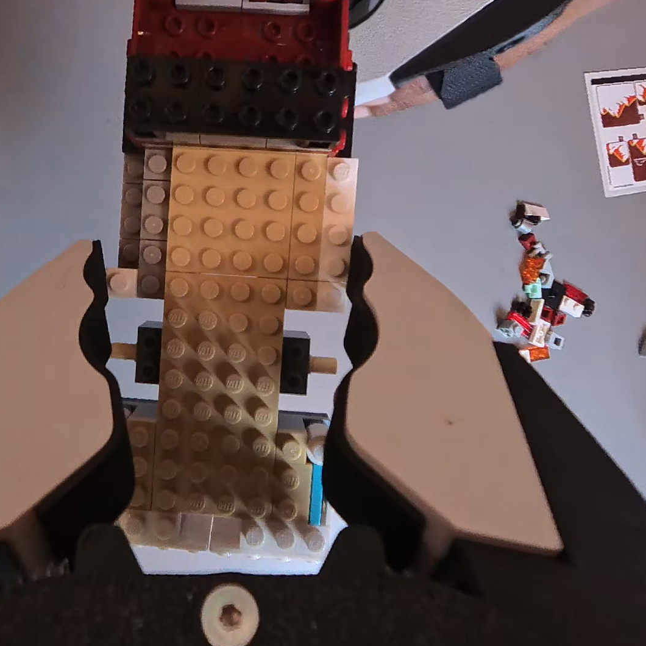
Find the distance between the point at (256,60) and the camera.
11.1cm
Say the depth of the point at (388,33).
16.5cm
what is distance of the point at (46,14) to the camera
21.6cm
distance camera the point at (191,395)
12.8cm
Along the viewing direction, how far away is the point at (14,216)?
21.7cm
Measured from the camera, is the point at (105,159) farther than the point at (234,185)? Return a boolean.
True
what's the real distance the point at (234,185) to the point at (14,216)
16.4cm
